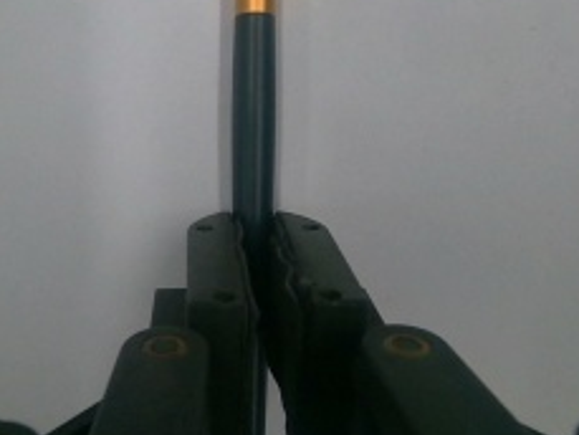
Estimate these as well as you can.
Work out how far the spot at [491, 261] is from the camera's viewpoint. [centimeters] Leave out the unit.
11.6
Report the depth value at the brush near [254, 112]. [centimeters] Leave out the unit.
9.8
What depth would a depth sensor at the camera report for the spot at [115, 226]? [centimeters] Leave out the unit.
10.5
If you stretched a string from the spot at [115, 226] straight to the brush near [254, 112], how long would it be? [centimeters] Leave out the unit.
3.5
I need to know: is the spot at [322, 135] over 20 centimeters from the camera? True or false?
false
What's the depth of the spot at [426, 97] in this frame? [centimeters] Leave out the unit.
11.1
